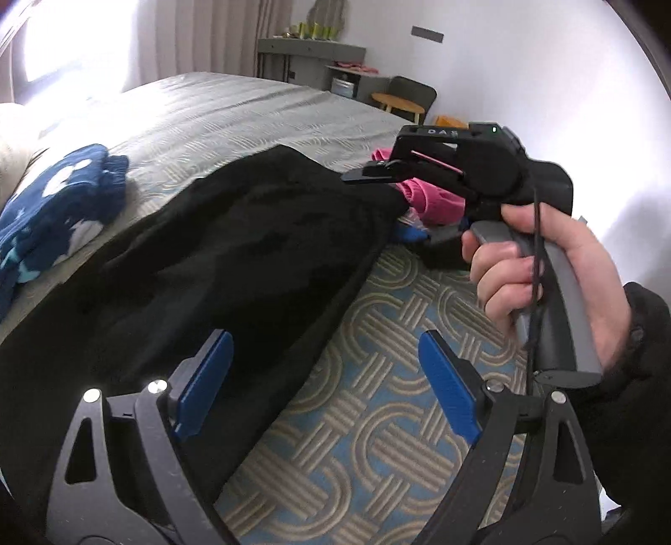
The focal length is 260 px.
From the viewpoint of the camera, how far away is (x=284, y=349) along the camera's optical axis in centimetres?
17.2

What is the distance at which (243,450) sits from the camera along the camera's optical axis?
121mm

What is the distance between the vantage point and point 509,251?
14.5 centimetres

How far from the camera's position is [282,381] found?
154 mm

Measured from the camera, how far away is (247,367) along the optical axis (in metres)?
0.155

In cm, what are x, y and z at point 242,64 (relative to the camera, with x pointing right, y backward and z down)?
(-78.8, -179.8, -194.0)

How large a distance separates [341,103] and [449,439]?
2.548 feet

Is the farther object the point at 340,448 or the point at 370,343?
the point at 370,343

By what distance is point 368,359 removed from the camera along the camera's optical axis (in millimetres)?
182

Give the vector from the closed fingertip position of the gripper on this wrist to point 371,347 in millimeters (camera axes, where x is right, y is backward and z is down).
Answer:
(35, -58, 26)

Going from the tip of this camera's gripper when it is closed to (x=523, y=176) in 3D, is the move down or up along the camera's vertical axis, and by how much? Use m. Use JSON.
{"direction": "up", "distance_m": 0.101}

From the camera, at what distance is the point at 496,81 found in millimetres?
1179

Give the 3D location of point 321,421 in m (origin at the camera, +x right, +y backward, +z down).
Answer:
(-0.002, -0.148, 0.101)

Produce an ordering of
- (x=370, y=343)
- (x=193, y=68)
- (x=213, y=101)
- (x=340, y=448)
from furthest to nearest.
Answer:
(x=193, y=68) → (x=213, y=101) → (x=370, y=343) → (x=340, y=448)

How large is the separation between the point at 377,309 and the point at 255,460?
0.151 m

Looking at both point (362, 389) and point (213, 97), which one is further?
point (213, 97)

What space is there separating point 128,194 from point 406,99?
213.9 centimetres

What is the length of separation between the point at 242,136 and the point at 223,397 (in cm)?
44.8

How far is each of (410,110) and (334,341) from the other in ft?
6.339

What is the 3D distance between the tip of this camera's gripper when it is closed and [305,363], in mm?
48

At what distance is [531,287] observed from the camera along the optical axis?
0.132 meters

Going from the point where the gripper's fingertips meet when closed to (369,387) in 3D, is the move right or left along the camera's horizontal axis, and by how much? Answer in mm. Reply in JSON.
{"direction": "right", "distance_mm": 31}

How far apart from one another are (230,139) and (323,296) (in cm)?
38.3

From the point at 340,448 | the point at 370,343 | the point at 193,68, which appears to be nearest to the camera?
the point at 340,448

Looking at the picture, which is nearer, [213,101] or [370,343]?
[370,343]

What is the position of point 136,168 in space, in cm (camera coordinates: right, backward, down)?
(-32.5, -33.1, -17.1)

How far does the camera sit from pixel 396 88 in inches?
67.37
